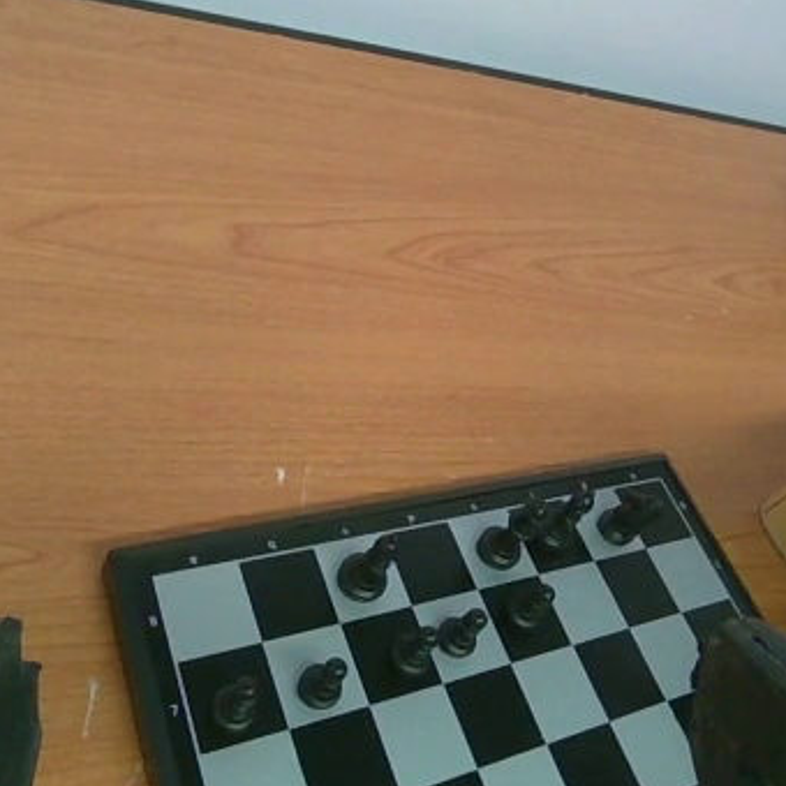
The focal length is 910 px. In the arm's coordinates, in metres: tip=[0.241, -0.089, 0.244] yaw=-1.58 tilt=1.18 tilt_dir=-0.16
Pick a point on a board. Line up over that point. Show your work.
Board: pixel (539, 745)
Where the gripper would land: below the image
Error right in the image ≈ 0.147 m
Error up in the image ≈ 0.075 m
Image right, in the arm's axes = (cos(yaw), sin(yaw)) = (cos(-1.58), sin(-1.58)) = (-0.009, -1.000)
Image up, in the arm's axes = (-sin(yaw), cos(yaw)) = (1.000, -0.009)
Move = error right × image right + error up × image up = 0.147 × (-0.009, -1.000) + 0.075 × (1.000, -0.009) = (0.074, -0.148) m
Target = tip + move = (0.241, -0.089) + (0.074, -0.148) = (0.315, -0.237) m
Length of the move = √(0.074² + (-0.148)²) = 0.165 m
Lined up before moving (within 0.02 m)? 0.165 ≥ 0.02, so no
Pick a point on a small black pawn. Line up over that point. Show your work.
Small black pawn: pixel (458, 629)
Where the gripper would land: below the image
Error right in the image ≈ 0.114 m
Error up in the image ≈ 0.113 m
Image right, in the arm's axes = (cos(yaw), sin(yaw)) = (cos(-1.58), sin(-1.58)) = (-0.009, -1.000)
Image up, in the arm's axes = (-sin(yaw), cos(yaw)) = (1.000, -0.009)
Move = error right × image right + error up × image up = 0.114 × (-0.009, -1.000) + 0.113 × (1.000, -0.009) = (0.112, -0.115) m
Target = tip + move = (0.241, -0.089) + (0.112, -0.115) = (0.353, -0.204) m
Length of the move = √(0.112² + (-0.115)²) = 0.161 m
Lined up before moving (within 0.02 m)? 0.161 ≥ 0.02, so no
